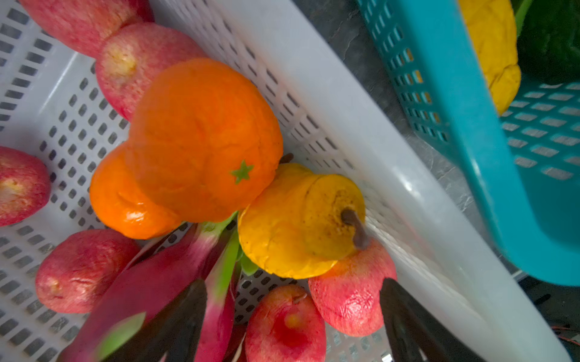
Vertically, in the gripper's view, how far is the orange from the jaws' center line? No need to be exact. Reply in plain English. Estimate: 7 centimeters up.
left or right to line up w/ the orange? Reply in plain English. Left!
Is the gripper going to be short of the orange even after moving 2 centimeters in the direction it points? no
